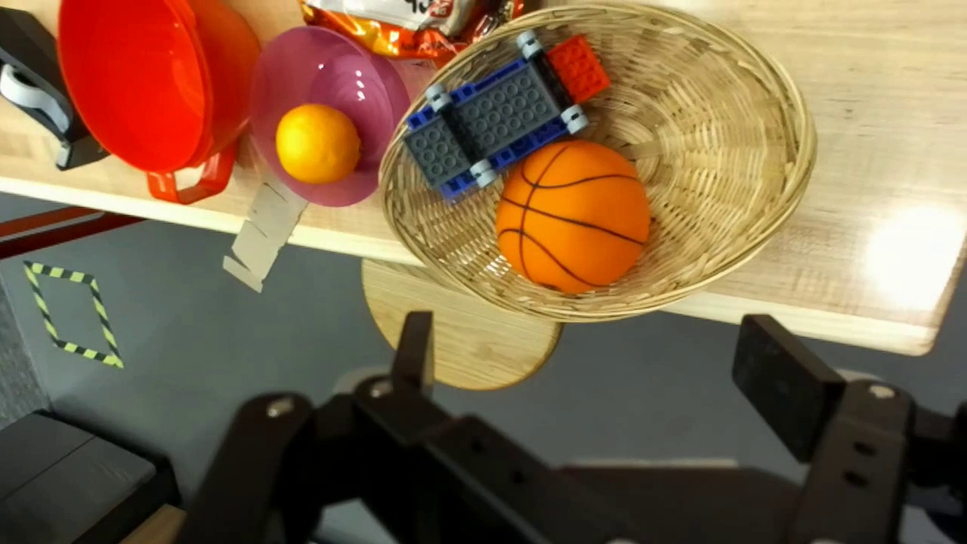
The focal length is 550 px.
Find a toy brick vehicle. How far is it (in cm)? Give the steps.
Pixel: (485, 123)
Edges: (416, 161), (594, 56)
Size in the image = √((594 - 416)² + (161 - 56)²) = 207 px
Physical size ≈ 11.0 cm
Depth = focal length · physical size / size in the image = 550 · 11.0 / 207 = 29.2 cm
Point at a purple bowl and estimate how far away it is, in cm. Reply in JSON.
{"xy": [317, 69], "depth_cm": 40.4}
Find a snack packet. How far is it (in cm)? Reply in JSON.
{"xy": [408, 29], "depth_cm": 33.3}
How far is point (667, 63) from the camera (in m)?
0.30
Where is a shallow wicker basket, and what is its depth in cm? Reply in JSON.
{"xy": [699, 114], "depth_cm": 30.8}
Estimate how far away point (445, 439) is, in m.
0.09
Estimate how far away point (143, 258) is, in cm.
202.6
